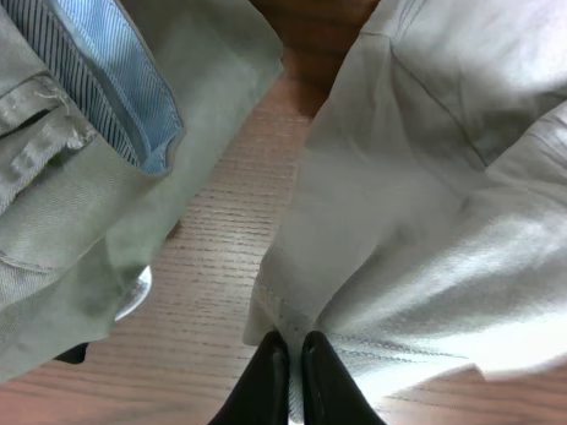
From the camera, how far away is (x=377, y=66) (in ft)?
0.62

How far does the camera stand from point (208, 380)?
0.25 meters

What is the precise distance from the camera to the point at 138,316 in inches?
9.33

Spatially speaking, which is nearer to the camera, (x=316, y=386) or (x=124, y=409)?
(x=316, y=386)

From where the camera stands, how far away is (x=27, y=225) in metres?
0.09

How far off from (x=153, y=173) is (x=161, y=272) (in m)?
0.14

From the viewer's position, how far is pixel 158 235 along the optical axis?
6.88 inches

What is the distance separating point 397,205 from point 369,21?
0.09 m

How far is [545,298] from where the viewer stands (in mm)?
216

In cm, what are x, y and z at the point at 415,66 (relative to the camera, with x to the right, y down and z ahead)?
(6.4, -7.0, 18.9)

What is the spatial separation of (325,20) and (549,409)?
265 millimetres

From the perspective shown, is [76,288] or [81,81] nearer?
[81,81]

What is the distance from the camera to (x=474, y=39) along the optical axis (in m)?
0.18

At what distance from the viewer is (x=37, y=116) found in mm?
110

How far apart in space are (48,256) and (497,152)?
198 millimetres

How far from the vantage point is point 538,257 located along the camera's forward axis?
0.21 metres

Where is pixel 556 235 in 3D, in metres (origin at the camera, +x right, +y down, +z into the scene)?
(0.145, 0.012, 0.205)

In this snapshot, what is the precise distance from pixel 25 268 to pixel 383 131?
16.1 centimetres

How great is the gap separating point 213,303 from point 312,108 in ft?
0.40

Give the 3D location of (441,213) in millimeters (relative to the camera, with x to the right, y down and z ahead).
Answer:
(83, 1, 205)

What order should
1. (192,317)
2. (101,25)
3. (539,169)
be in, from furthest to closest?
(192,317), (539,169), (101,25)

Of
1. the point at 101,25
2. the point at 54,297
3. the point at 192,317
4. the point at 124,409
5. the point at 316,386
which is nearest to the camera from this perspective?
the point at 316,386
